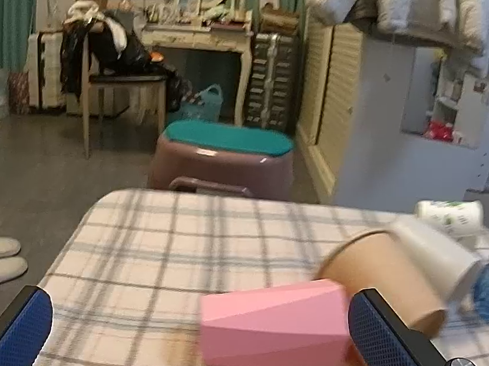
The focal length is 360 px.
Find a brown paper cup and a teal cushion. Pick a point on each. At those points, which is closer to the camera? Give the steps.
Brown paper cup: at (371, 261), depth ~ 24.3 cm
Teal cushion: at (201, 133), depth ~ 88.8 cm
Compare the depths: 24.3 < 88.8
Closer to the camera: brown paper cup
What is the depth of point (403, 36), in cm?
98.8
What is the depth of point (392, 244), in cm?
25.4
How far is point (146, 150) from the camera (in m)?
2.050
